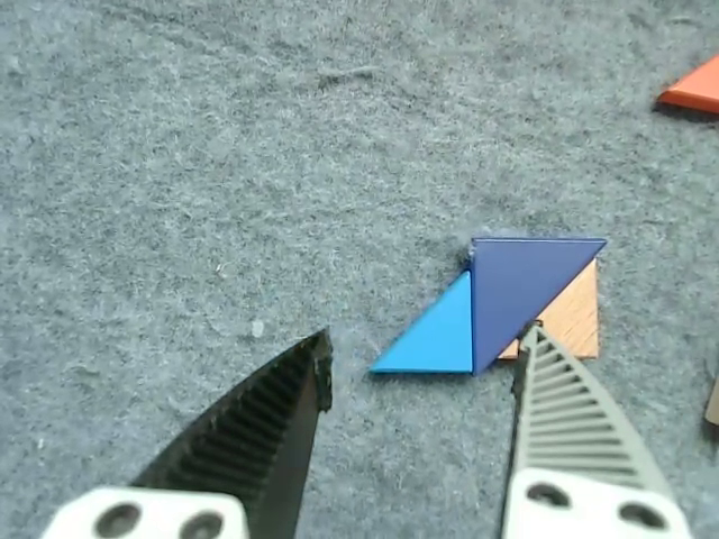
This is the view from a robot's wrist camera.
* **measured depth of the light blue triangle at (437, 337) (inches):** 6.7
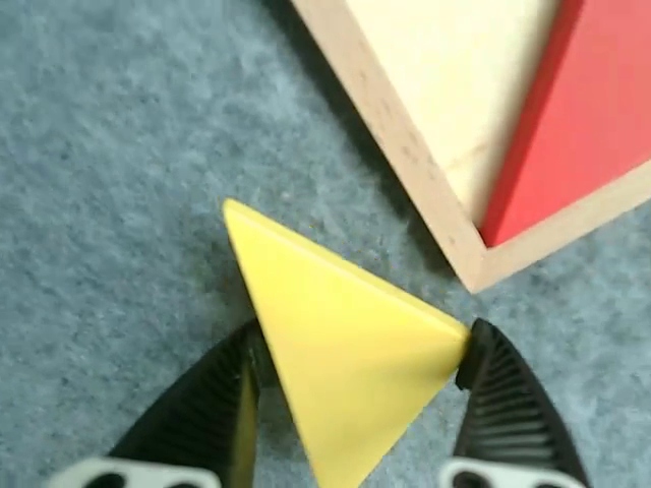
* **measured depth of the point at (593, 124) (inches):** 4.0
